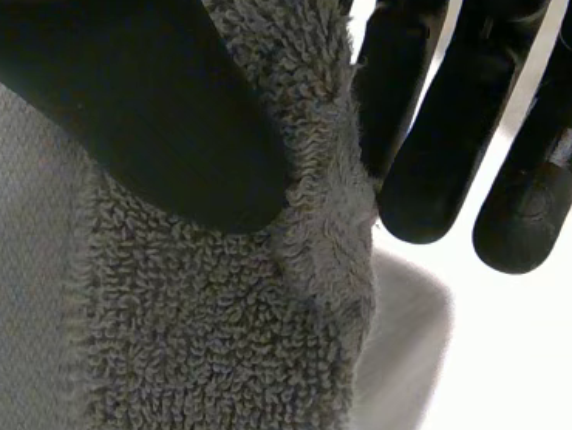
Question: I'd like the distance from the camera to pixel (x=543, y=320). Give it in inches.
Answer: 18.8 inches

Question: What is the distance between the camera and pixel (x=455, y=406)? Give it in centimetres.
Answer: 39.8 centimetres

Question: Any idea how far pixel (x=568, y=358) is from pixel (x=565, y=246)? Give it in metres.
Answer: 0.111 metres

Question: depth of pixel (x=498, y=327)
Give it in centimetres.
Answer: 45.3 centimetres

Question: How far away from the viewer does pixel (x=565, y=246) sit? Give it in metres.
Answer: 0.532 metres

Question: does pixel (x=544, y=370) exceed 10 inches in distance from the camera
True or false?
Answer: True

